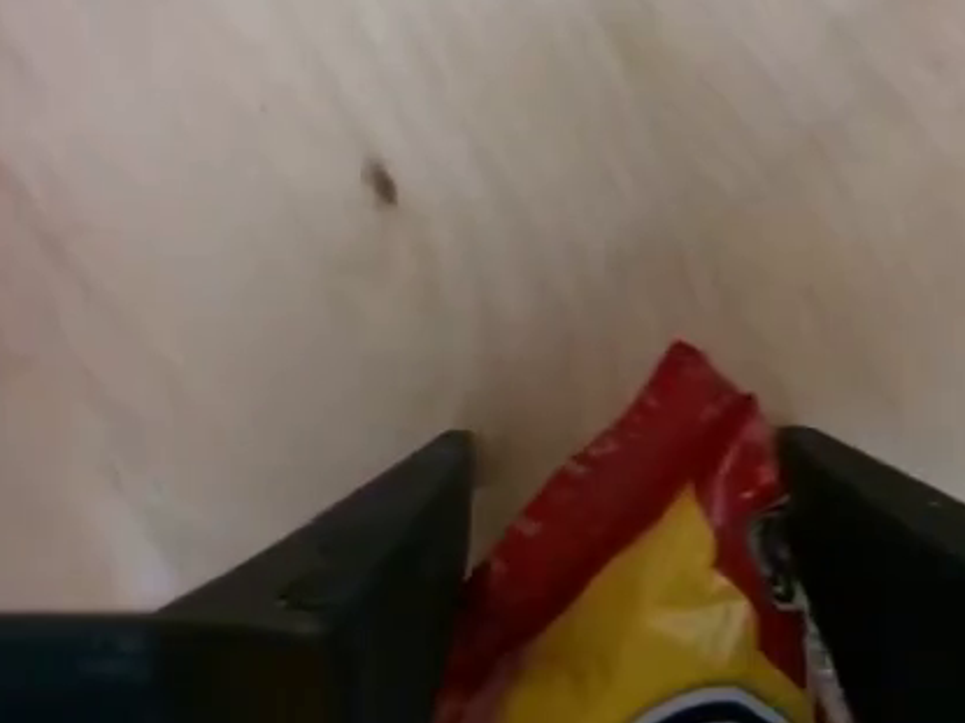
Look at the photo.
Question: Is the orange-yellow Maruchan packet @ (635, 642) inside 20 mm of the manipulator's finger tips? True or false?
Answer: False.

